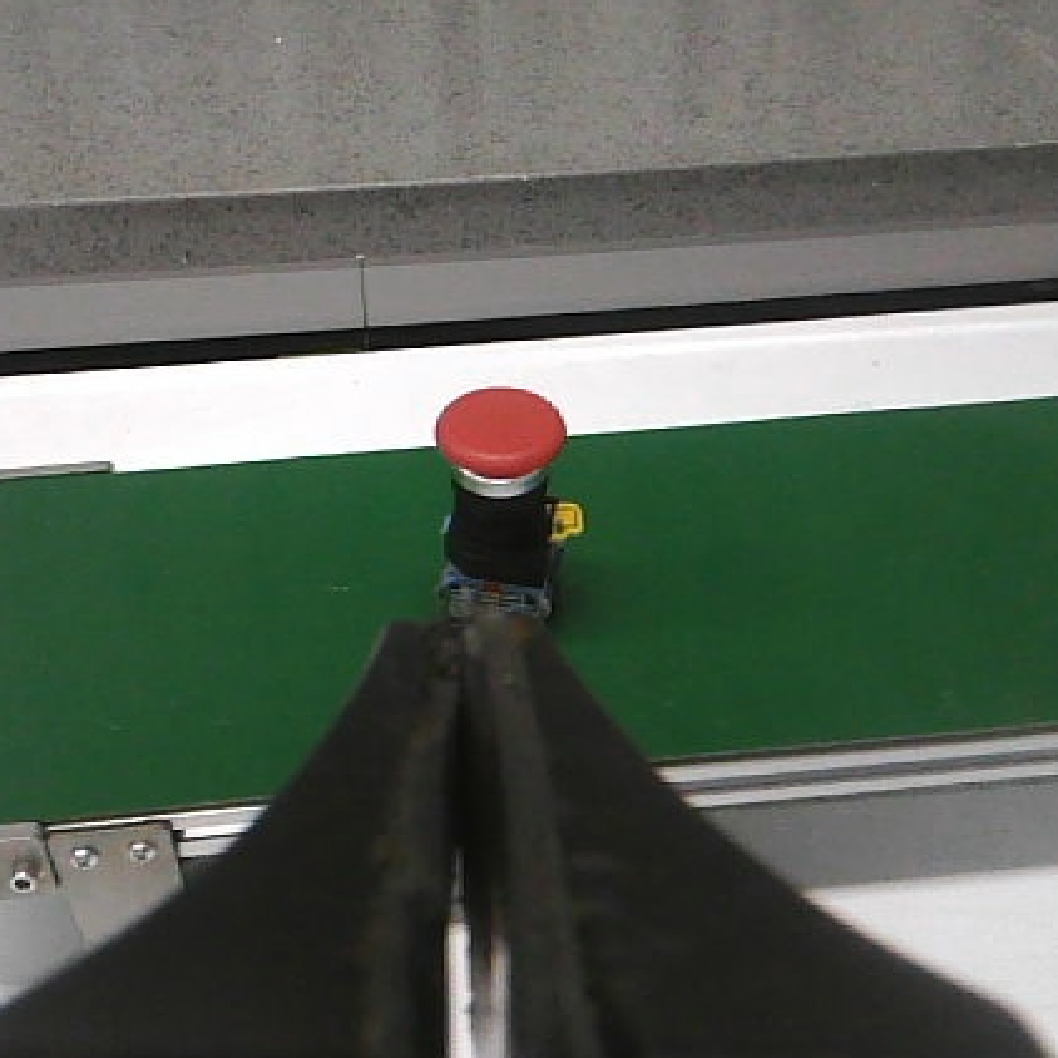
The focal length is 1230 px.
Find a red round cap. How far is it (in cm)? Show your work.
Location: (497, 429)
Edge pixels: (437, 433), (565, 433)
Span in pixels = 565 − 437 = 128 px
Actual span ≈ 3.7 cm
Depth = focal length × actual span / span in pixels = 1230 × 3.7 / 128 = 35.6 cm
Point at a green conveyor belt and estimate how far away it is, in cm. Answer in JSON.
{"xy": [91, 643], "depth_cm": 39.2}
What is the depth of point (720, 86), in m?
0.66
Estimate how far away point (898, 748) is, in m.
0.35
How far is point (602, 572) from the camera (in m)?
0.41
